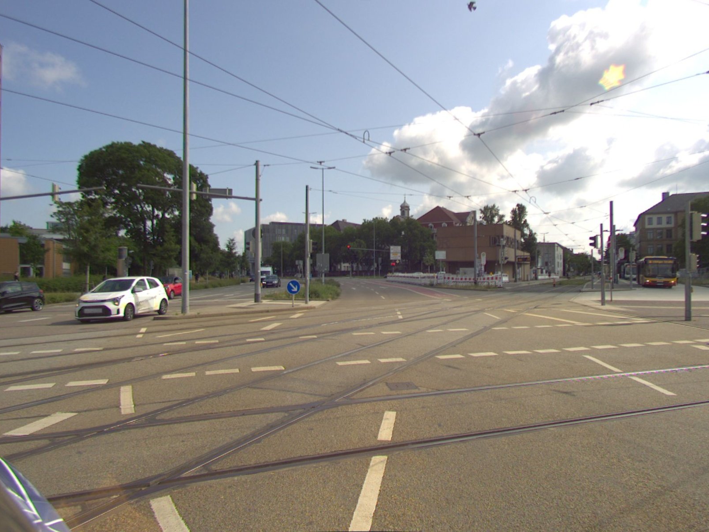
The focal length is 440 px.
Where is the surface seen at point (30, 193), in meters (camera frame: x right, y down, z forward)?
(-15.58, -3.42, 21.81)

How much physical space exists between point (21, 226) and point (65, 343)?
89.3m

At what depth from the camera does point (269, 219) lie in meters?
22.3

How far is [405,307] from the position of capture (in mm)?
21012

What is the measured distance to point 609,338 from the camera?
10215 mm

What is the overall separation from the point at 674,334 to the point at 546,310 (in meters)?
7.95

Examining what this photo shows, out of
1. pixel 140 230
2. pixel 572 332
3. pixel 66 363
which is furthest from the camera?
pixel 140 230

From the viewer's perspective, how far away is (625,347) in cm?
888

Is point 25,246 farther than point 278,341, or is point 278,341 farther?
point 25,246

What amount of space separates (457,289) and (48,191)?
107ft

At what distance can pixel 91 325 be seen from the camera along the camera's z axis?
1403cm

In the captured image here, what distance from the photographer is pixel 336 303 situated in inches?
976

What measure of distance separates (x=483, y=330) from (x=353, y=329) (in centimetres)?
359

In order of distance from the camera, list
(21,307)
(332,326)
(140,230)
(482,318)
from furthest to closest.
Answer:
(140,230), (21,307), (482,318), (332,326)

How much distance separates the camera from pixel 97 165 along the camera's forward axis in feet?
204

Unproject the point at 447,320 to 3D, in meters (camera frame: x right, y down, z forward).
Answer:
(3.11, 1.77, 14.61)

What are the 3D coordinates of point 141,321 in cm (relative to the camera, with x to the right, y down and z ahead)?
(-716, 182, 1515)

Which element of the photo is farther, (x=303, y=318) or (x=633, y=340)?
(x=303, y=318)

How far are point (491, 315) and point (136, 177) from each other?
5723 cm

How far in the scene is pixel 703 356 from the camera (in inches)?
307

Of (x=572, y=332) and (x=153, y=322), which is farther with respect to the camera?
(x=153, y=322)

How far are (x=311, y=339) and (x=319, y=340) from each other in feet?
0.62

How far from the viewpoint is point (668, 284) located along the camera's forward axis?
1514 inches
